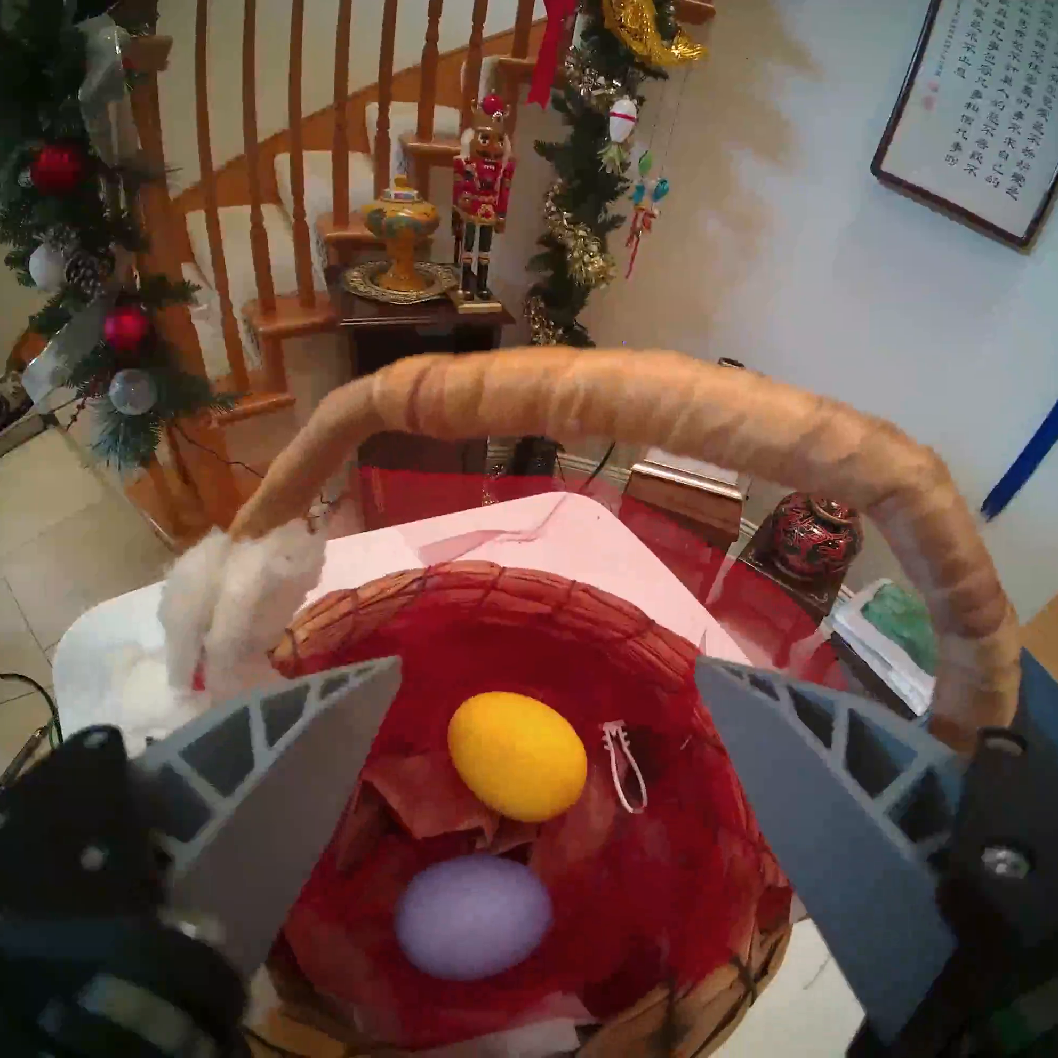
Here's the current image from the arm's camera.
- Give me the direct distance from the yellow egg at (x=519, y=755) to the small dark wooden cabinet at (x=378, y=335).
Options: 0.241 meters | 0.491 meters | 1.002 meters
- 1.002 meters
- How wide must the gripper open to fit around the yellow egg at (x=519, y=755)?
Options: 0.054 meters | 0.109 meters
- 0.054 meters
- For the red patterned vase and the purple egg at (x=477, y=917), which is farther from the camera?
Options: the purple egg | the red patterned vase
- the red patterned vase
